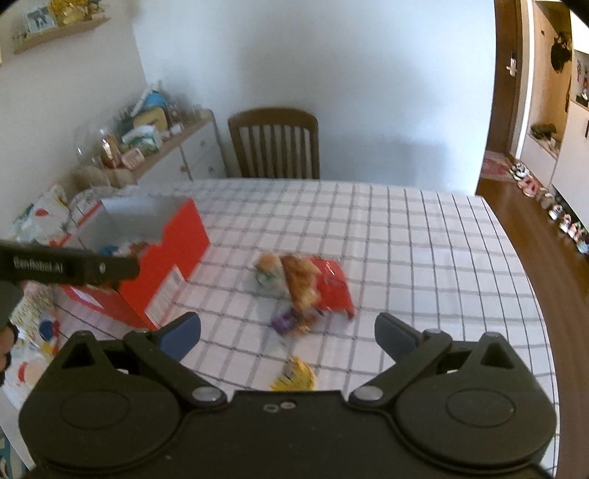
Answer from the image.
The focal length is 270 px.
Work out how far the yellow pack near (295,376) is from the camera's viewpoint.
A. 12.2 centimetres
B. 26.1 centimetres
B.
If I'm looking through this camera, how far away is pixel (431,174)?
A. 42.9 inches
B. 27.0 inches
A.
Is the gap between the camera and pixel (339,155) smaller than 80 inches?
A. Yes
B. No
A.
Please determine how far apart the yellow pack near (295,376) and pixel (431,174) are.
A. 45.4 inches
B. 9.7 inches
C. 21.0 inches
A.
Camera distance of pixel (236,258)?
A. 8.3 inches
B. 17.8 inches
B.
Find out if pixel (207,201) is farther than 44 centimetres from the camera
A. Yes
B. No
A.
